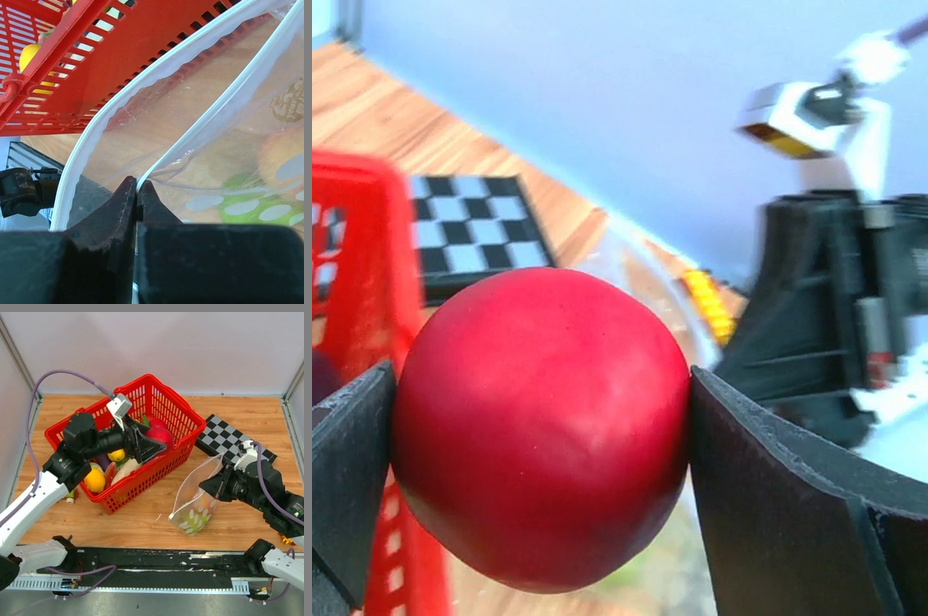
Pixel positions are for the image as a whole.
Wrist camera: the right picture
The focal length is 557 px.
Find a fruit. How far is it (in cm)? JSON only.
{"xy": [542, 423], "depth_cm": 11.0}
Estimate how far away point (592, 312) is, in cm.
12.6
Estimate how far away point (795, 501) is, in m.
0.083
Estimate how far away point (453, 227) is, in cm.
60.4
